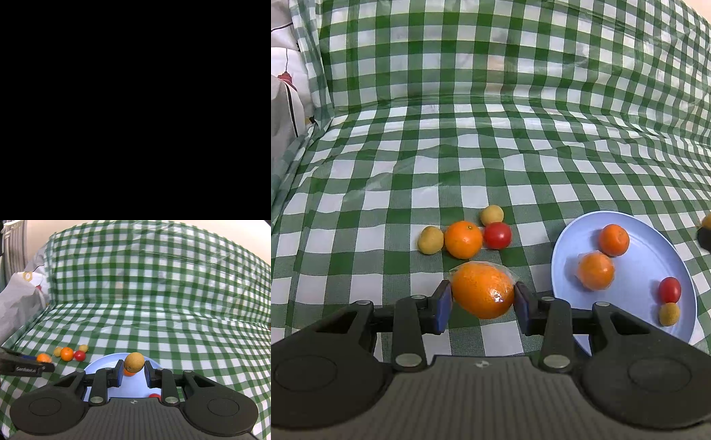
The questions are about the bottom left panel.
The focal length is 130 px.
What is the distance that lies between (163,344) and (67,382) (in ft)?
1.05

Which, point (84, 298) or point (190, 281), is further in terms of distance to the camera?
point (84, 298)

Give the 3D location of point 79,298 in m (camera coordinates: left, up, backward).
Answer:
(0.262, 0.164, -0.546)

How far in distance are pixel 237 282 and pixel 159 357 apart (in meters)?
0.57

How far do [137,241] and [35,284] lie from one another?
504 mm

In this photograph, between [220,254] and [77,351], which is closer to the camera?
[77,351]

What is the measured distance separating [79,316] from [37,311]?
0.22 meters

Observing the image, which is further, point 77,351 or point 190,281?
point 190,281

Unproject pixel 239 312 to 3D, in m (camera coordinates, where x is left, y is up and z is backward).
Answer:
(-0.565, 0.111, -0.495)

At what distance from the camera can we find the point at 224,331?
0.44 m

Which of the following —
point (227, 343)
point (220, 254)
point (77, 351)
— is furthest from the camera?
point (220, 254)

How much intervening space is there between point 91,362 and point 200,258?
58.7 cm

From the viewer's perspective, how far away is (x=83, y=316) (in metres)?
0.47

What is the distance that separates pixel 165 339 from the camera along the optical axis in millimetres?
379

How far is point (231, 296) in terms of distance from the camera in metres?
0.47

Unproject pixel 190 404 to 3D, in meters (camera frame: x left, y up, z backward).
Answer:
(-0.027, -0.035, -0.050)

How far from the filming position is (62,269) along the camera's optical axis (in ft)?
1.56

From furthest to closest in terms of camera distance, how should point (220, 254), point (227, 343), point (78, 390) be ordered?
point (220, 254)
point (227, 343)
point (78, 390)

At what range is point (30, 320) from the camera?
1.266 ft

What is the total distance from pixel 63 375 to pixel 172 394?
0.29 m

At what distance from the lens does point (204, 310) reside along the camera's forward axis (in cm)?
52.6

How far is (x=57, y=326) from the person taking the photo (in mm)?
406

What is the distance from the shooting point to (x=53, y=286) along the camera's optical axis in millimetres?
484
